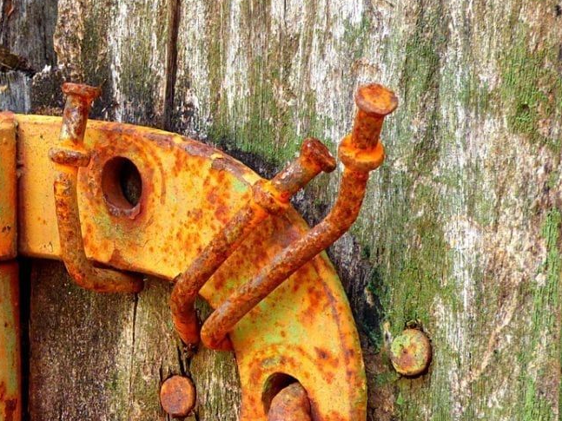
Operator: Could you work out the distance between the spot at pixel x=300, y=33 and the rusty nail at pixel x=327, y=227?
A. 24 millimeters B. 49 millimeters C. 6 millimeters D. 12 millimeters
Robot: B
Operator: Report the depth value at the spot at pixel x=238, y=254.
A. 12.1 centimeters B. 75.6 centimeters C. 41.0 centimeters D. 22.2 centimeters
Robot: C
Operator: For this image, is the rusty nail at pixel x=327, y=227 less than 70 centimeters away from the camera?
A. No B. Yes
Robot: B
